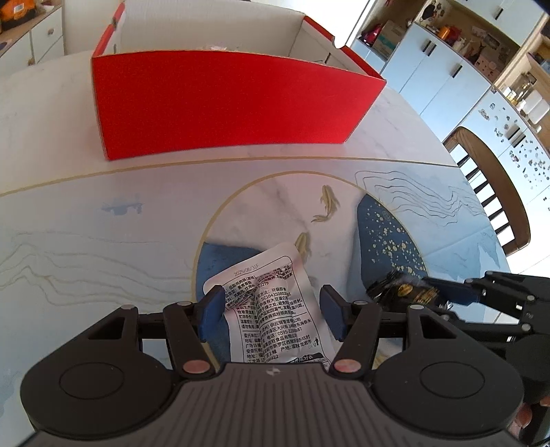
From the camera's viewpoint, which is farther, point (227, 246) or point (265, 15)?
point (265, 15)

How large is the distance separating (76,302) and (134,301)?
0.05 metres

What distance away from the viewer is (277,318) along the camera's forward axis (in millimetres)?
143

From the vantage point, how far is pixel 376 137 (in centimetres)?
36.1

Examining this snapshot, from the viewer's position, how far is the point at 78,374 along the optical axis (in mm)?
45

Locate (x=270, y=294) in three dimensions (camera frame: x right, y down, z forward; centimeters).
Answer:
(-0.1, 4.0, 15.3)

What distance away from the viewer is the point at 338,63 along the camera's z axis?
0.28 meters

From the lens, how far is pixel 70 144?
19.4 centimetres

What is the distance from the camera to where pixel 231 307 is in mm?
155

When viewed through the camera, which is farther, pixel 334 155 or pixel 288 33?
pixel 288 33

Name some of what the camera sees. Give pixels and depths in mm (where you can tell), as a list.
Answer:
- white snack packet (272, 305): 148 mm
- wooden chair (506, 192)

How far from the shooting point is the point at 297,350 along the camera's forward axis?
13.1cm

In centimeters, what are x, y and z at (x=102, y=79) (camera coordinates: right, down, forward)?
(-11.8, -10.4, 12.7)

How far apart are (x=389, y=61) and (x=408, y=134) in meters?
2.31

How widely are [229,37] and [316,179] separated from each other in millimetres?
263

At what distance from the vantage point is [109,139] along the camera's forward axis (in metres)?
0.18

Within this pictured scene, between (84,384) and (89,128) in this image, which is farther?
(89,128)

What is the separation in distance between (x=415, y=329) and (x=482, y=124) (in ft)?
7.02
